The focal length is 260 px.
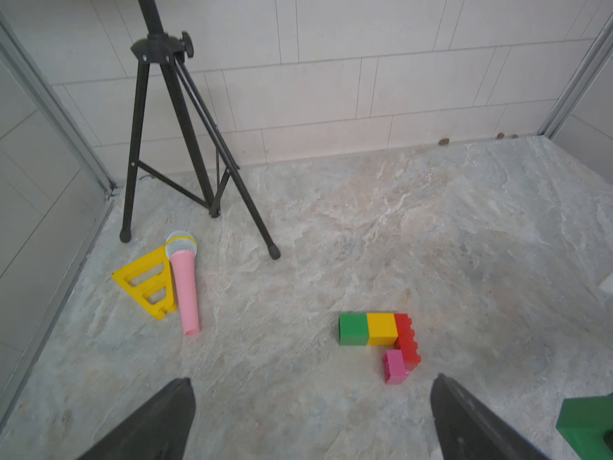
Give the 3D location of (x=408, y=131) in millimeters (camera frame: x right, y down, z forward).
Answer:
(265, -237, 669)

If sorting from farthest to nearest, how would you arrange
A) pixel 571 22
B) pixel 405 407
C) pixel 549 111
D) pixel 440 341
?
pixel 549 111, pixel 571 22, pixel 440 341, pixel 405 407

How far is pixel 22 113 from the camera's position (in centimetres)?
47.2

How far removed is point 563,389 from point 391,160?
487 mm

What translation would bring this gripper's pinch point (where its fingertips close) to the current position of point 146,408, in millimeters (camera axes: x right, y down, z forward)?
(-50, -5, -18)

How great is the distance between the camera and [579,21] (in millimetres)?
557

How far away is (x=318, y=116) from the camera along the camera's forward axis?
2.032 feet

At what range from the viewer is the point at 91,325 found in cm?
39.2

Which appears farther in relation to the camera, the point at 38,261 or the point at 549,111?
the point at 549,111

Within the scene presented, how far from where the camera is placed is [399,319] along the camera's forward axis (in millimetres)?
343

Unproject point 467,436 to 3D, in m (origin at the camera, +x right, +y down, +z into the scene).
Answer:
(0.045, 0.054, 0.068)

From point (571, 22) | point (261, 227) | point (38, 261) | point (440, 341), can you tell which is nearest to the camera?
point (440, 341)

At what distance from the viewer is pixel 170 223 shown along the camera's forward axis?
1.733 feet

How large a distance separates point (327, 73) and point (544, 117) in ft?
2.00

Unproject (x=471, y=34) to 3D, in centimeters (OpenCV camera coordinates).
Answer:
(34.9, -38.5, 55.1)

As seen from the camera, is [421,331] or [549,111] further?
[549,111]

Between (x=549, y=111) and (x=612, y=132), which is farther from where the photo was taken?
(x=549, y=111)

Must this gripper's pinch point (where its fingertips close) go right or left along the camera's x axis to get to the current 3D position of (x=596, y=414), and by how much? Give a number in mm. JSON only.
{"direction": "right", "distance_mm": 199}

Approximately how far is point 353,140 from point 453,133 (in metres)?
0.27

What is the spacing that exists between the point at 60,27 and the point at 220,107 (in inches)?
10.57

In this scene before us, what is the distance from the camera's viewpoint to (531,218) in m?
0.48

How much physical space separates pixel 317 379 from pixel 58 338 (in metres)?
0.39

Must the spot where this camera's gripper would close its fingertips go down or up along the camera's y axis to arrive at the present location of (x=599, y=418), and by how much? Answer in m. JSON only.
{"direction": "down", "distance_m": 0.065}

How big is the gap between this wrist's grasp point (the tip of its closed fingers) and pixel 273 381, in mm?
270

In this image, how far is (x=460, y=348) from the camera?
338 mm

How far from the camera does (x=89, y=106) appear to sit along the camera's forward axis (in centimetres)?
54.7

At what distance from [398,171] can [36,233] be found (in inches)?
28.37
